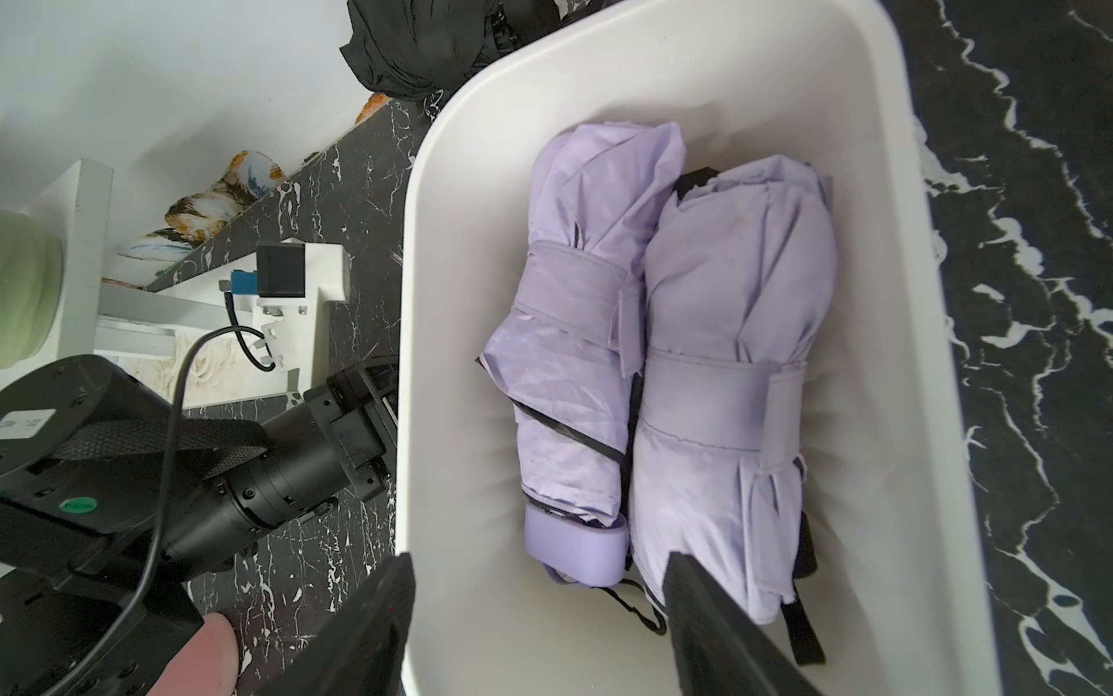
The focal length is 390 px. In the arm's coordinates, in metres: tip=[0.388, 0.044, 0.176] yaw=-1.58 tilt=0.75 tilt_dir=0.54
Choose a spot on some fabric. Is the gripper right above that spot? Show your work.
Fabric: at (739, 254)
Spot straight below the gripper: (616, 514)
Gap right in the picture ≈ 0.049 m
Gap up in the picture ≈ 0.083 m
Picture right, in the arm's axes = (cos(yaw), sin(yaw)) = (cos(-1.58), sin(-1.58)) = (-0.009, -1.000)
Picture up, in the arm's axes = (-sin(yaw), cos(yaw)) = (1.000, -0.009)
Move = gap right × picture right + gap up × picture up = 0.049 × (-0.009, -1.000) + 0.083 × (1.000, -0.009) = (0.083, -0.050) m
Target = tip + move = (0.388, 0.044) + (0.083, -0.050) = (0.471, -0.006) m
Distance to move = √(0.083² + (-0.050)²) = 0.097 m
Lined up (within 0.02 m)? 0.097 ≥ 0.02, so no
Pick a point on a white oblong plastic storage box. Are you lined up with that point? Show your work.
White oblong plastic storage box: at (771, 76)
Spot straight below the gripper: (616, 514)
Gap right in the picture ≈ 0.064 m
Gap up in the picture ≈ 0.151 m
Picture right, in the arm's axes = (cos(yaw), sin(yaw)) = (cos(-1.58), sin(-1.58)) = (-0.009, -1.000)
Picture up, in the arm's axes = (-sin(yaw), cos(yaw)) = (1.000, -0.009)
Move = gap right × picture right + gap up × picture up = 0.064 × (-0.009, -1.000) + 0.151 × (1.000, -0.009) = (0.150, -0.065) m
Target = tip + move = (0.388, 0.044) + (0.150, -0.065) = (0.538, -0.021) m
Distance to move = √(0.150² + (-0.065)²) = 0.163 m
Lined up (within 0.02 m)? 0.163 ≥ 0.02, so no
